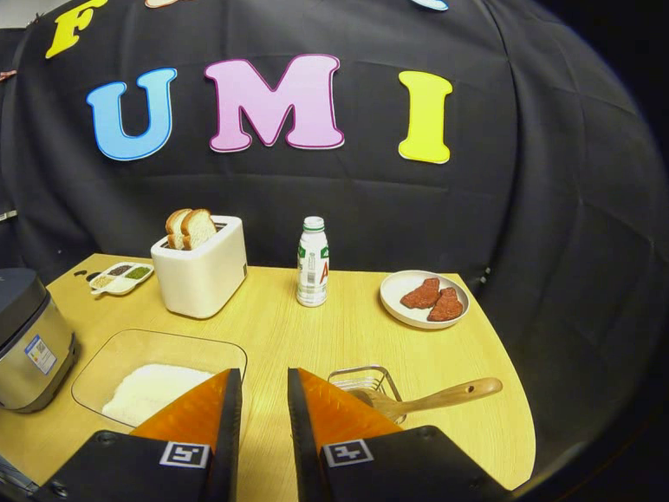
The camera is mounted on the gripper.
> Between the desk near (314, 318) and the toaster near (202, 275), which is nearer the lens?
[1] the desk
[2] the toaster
2
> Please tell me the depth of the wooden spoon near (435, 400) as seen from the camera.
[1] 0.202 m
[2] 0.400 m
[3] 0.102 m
1
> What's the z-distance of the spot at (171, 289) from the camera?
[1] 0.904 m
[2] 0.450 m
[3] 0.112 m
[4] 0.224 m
2
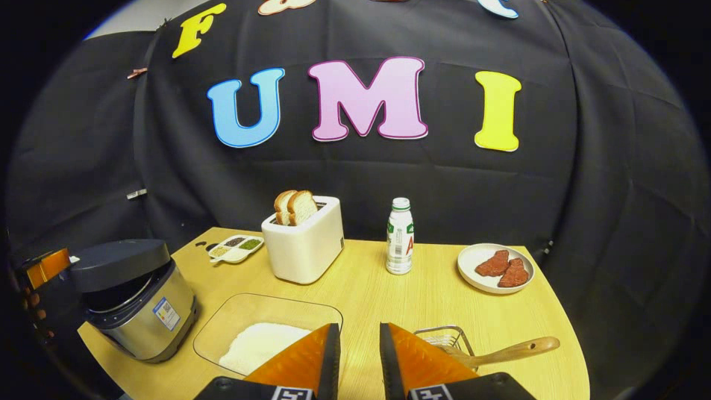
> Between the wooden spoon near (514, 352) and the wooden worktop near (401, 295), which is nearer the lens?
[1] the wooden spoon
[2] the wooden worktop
1
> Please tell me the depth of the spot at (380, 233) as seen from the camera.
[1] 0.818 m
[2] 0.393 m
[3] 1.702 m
1
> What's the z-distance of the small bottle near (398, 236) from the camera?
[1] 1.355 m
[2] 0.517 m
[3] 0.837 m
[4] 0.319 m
2
